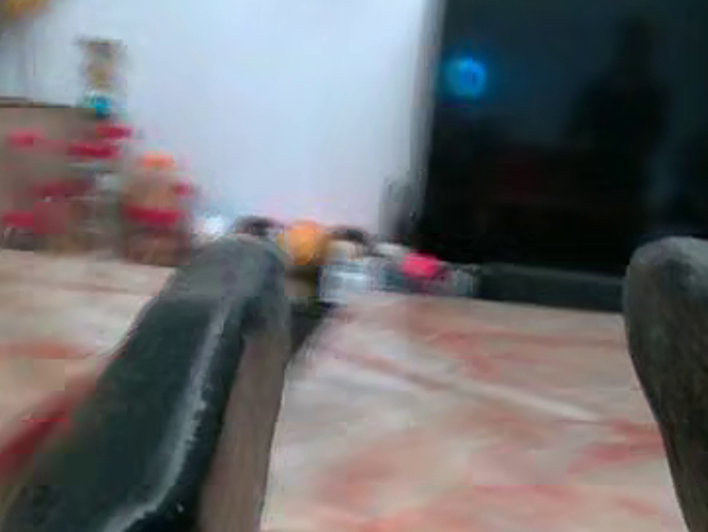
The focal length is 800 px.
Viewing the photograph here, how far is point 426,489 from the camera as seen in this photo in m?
0.463

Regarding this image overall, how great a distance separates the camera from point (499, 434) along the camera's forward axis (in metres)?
0.554

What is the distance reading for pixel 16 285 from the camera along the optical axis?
891 millimetres

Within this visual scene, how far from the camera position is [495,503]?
0.453 metres

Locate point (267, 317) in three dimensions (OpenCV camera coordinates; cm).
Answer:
(-0.8, 0.5, 7.8)

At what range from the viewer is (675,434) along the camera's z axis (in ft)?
0.282

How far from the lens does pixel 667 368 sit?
0.288ft

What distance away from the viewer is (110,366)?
67 millimetres

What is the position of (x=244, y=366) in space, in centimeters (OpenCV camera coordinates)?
(-0.9, 0.9, 6.8)

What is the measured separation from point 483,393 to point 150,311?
59.5cm

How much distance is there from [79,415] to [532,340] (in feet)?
2.647

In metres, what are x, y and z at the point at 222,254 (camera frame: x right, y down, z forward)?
(-0.014, -0.001, 0.087)

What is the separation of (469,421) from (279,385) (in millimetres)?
509

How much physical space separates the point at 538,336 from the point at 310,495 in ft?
1.543

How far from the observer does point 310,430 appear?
539 mm

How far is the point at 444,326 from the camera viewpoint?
34.00 inches
